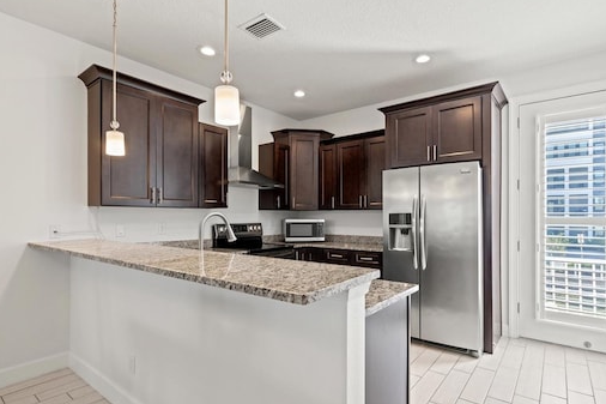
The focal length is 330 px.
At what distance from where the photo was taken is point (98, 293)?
243 centimetres

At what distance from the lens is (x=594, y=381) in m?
2.39

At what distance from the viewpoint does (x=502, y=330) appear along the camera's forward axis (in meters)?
3.39

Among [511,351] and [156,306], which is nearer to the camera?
[156,306]

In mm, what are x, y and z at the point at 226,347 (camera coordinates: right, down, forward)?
(-345, 664, 1481)

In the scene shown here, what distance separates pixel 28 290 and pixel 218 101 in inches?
95.7

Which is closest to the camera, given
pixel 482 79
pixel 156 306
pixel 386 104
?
pixel 156 306

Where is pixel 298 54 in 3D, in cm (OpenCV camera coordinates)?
(-3, -137, 316)

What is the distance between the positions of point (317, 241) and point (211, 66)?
8.08 feet

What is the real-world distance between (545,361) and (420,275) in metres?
1.25

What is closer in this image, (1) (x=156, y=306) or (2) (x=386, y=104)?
(1) (x=156, y=306)

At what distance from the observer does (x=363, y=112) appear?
464 cm

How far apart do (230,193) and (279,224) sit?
104 cm

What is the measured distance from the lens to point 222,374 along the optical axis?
4.92 feet

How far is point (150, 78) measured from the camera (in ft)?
11.4

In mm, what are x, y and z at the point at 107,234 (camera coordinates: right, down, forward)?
(-1799, 306, 3083)

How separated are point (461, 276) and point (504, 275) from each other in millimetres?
783

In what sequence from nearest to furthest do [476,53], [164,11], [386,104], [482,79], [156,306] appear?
[156,306] < [164,11] < [476,53] < [482,79] < [386,104]

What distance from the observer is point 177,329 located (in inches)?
67.7

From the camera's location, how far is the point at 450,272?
3036 mm

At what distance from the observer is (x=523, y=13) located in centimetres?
246

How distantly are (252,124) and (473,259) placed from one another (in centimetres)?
316

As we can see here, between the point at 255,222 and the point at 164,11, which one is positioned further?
the point at 255,222
